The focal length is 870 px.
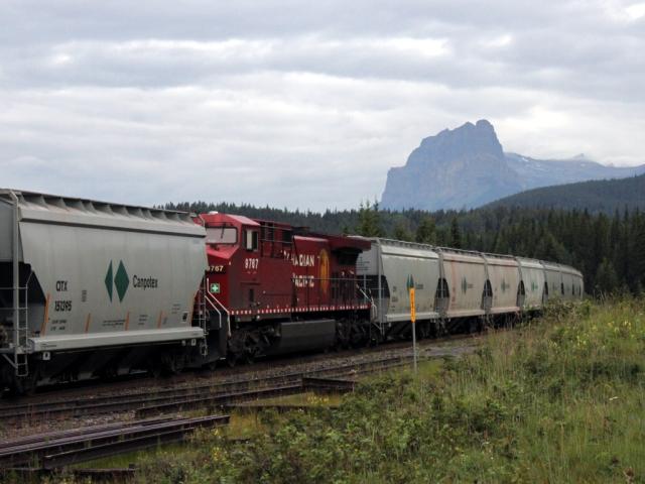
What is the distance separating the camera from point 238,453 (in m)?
9.20

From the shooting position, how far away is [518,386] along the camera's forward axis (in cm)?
1245

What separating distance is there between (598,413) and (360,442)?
3.15 m

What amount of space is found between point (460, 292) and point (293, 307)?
16.7 meters

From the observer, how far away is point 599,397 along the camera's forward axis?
1226 centimetres

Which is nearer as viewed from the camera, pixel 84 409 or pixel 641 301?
pixel 84 409

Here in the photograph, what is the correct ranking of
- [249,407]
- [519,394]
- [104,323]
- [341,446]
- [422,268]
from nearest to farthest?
[341,446], [519,394], [249,407], [104,323], [422,268]

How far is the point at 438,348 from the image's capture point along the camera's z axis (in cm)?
3128

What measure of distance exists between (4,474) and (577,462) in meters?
6.06

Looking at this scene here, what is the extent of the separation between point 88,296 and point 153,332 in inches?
103

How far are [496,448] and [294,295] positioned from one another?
61.8 feet

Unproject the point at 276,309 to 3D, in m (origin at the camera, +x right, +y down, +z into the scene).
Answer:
(-1.38, 2.02, 26.33)

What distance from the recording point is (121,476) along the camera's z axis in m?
9.38

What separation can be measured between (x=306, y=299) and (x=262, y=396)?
39.6 feet

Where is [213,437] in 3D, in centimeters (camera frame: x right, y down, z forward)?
(-138, 246, 1098)

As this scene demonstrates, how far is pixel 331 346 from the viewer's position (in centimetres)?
3125

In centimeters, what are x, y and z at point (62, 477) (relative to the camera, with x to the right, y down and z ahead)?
(-276, 250, 927)

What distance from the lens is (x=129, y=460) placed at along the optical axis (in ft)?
35.1

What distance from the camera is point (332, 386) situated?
17.0m

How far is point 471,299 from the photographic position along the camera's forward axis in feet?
144

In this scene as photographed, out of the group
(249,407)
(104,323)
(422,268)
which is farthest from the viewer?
(422,268)

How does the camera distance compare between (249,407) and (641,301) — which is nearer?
(249,407)

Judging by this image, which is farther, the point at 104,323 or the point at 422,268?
the point at 422,268
